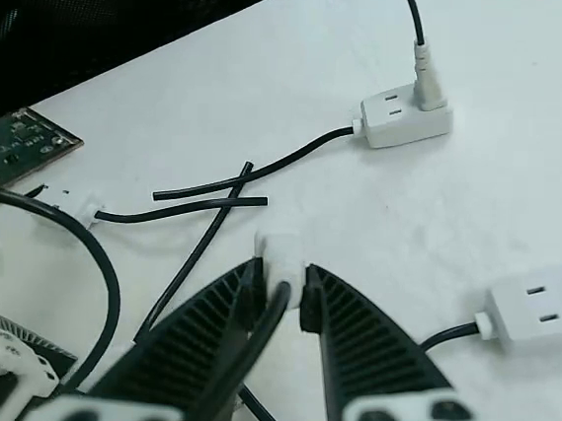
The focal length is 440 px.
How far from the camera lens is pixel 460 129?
256mm

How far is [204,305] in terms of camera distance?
109 mm

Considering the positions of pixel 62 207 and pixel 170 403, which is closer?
pixel 170 403

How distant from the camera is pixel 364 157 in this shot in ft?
0.877

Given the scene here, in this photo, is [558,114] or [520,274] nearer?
[520,274]

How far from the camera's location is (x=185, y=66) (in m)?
0.370

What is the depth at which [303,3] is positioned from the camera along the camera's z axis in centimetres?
36.6

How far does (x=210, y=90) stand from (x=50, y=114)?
0.151 metres

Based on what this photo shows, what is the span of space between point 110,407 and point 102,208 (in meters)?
0.256

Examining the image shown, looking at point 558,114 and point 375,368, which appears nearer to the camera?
point 375,368

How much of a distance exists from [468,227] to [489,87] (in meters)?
0.097

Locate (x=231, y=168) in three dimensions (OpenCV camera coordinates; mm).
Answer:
(-32, -28, 295)

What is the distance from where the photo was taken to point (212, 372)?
89 millimetres

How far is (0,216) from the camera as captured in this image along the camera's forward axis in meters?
0.340

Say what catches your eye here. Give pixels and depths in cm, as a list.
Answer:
- seated plug [427, 81]: 23.4 cm
- filled socket [400, 120]: 25.1 cm

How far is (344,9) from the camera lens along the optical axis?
34.6 cm

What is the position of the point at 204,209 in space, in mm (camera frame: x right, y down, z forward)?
(-47, -1, 278)

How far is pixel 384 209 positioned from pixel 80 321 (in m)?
0.189
